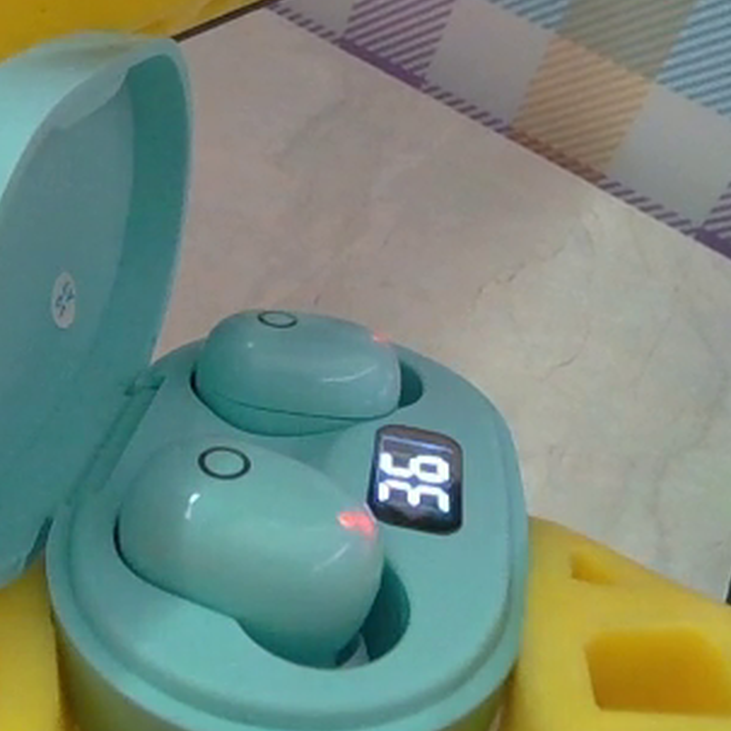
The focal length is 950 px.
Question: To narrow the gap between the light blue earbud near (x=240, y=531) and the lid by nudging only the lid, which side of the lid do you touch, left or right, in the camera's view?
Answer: Left

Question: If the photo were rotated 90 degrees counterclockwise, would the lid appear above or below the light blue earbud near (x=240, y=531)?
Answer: Below

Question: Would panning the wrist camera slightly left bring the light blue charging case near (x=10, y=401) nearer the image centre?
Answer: Yes

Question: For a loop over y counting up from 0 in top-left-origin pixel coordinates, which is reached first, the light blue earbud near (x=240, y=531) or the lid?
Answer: The lid

